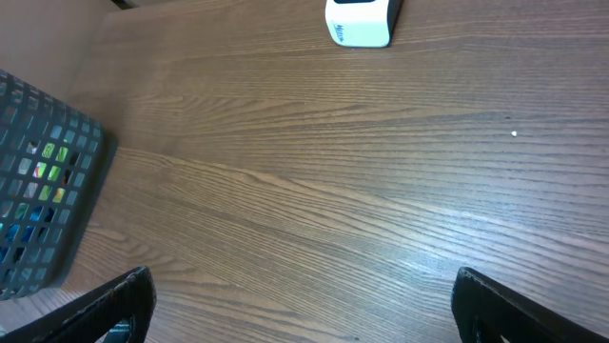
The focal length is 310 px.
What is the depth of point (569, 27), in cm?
33.7
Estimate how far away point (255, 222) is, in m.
0.442
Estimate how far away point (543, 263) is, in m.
0.286
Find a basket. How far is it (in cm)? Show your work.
Location: (58, 148)
Edge pixels: (58, 100), (58, 285)
Size in pixels = 285 - 100 = 185 px
Physical size ≈ 35.1 cm
Distance = focal length · physical size / size in pixels = 310 · 35.1 / 185 = 58.8 cm
